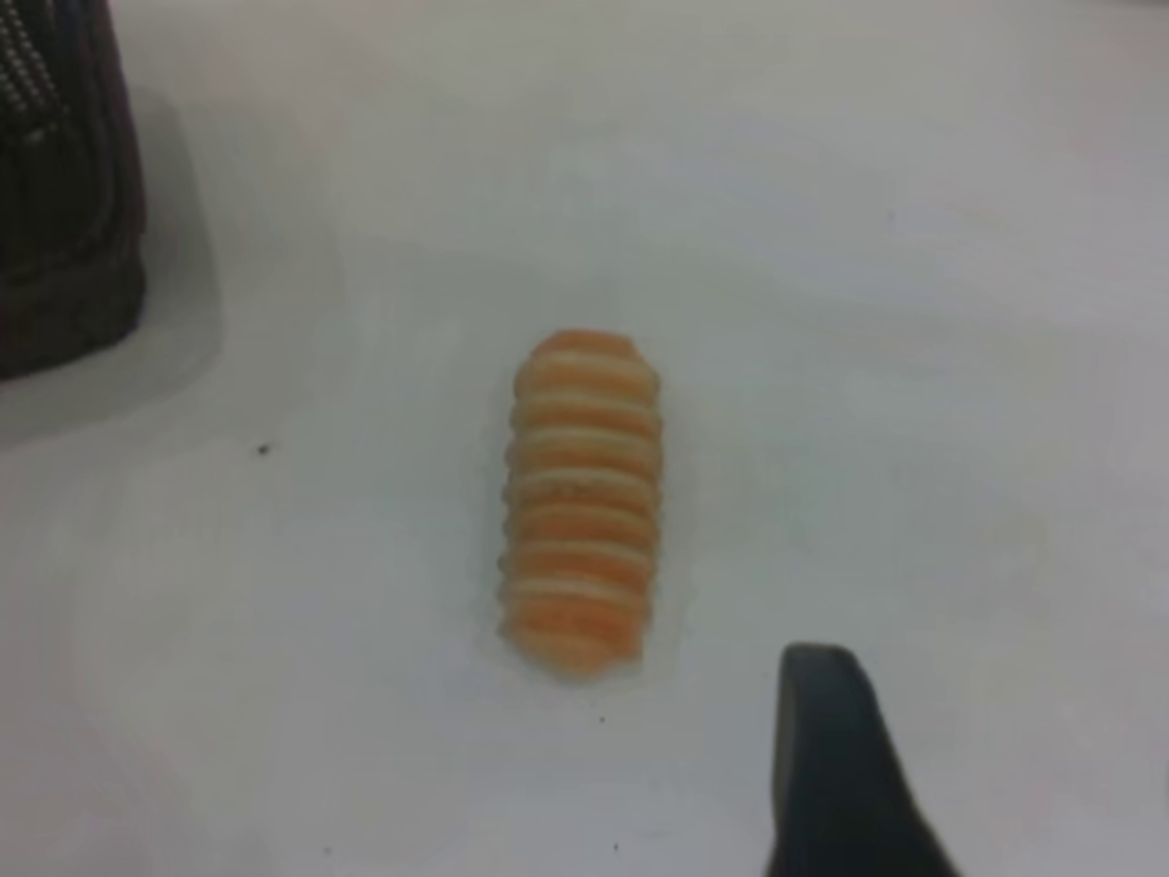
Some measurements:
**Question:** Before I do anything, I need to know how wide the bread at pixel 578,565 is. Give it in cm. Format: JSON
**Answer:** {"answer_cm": 5.9}

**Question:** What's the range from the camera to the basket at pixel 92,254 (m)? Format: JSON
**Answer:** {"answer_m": 0.463}

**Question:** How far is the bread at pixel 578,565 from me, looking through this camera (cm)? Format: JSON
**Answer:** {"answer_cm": 41.4}

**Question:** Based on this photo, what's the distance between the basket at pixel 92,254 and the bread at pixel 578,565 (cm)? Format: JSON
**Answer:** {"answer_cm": 24.1}

